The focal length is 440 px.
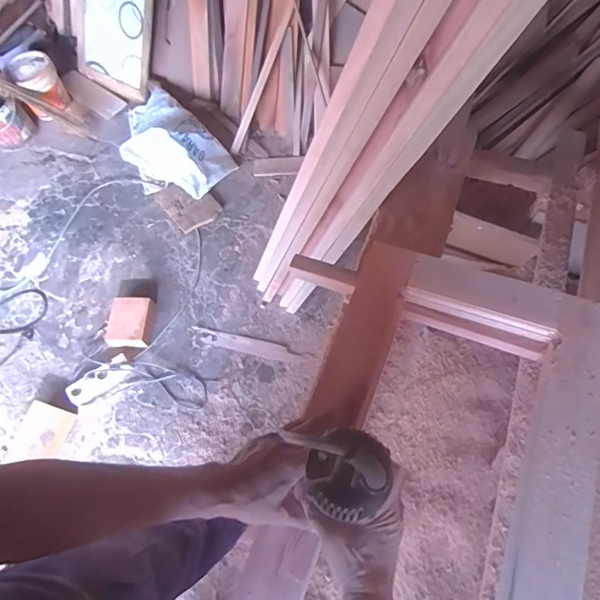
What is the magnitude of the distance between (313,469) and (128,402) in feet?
3.869

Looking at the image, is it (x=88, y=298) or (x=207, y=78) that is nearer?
(x=88, y=298)

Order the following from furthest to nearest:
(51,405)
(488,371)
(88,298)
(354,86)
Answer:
(88,298)
(51,405)
(488,371)
(354,86)

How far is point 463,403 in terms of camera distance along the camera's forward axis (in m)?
1.141

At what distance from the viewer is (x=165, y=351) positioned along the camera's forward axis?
1455mm

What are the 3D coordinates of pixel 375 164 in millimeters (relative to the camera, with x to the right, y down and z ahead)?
(131, -236, 768)

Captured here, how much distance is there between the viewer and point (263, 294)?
148.9cm

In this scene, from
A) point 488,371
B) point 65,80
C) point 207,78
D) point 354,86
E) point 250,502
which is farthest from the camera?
point 65,80

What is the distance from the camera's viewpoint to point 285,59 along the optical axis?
1.703 m

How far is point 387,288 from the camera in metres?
0.656

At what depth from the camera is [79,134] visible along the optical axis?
189.2 centimetres

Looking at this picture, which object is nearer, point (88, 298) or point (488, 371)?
point (488, 371)

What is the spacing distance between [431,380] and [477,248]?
1.252 feet

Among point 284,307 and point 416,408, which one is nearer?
point 416,408

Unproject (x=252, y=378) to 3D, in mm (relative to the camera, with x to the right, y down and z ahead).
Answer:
(-154, 251, 1421)

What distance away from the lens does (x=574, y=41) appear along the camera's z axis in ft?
4.467

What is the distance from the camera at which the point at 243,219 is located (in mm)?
1679

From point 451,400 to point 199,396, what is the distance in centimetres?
75.8

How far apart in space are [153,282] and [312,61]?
1035mm

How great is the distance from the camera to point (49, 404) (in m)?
1.395

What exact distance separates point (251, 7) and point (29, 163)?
3.620ft

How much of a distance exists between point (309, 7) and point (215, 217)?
84.6 cm

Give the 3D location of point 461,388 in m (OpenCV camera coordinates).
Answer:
(0.423, 0.232, 1.156)
